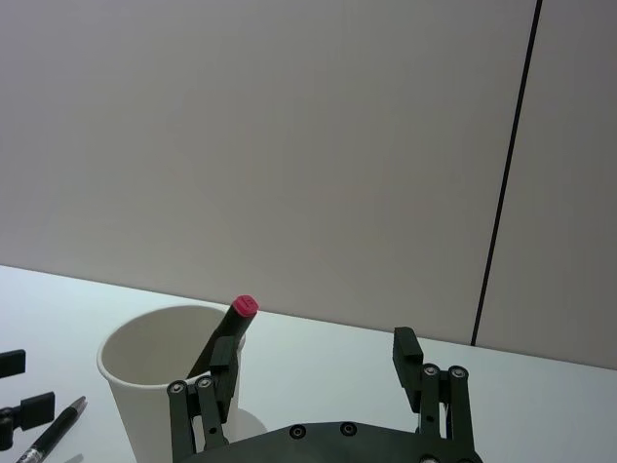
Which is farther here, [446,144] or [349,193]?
[349,193]

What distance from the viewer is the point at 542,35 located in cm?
31.3

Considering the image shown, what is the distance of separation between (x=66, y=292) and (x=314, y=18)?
1.543 feet

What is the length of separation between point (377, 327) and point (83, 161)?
0.430 meters

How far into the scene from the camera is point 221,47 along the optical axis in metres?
0.389

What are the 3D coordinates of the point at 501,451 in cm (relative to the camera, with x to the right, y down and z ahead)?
(17.0, 19.5, 33.6)

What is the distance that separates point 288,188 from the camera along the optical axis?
430mm

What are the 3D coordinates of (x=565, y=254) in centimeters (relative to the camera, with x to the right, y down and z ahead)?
(25.4, 2.3, 37.6)

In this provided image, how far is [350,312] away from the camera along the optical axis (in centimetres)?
47.1

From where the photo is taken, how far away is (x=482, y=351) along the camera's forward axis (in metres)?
0.435

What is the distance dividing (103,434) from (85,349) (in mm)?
128

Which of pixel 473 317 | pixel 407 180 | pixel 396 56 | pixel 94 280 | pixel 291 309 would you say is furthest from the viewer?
pixel 94 280

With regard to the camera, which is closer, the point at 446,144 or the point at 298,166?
the point at 446,144

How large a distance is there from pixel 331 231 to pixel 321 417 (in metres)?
0.192

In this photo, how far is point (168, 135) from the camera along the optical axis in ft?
1.456

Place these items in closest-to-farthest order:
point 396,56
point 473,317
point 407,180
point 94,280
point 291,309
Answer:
point 396,56 → point 407,180 → point 473,317 → point 291,309 → point 94,280

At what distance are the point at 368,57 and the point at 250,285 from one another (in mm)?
299

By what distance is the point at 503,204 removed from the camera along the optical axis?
37.4cm

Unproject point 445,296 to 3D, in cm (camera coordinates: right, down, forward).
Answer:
(15.4, 7.3, 43.0)

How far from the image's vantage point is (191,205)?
1.549ft

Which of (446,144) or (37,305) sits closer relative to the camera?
(446,144)

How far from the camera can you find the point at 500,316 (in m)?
0.421

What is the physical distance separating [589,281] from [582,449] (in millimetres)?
154
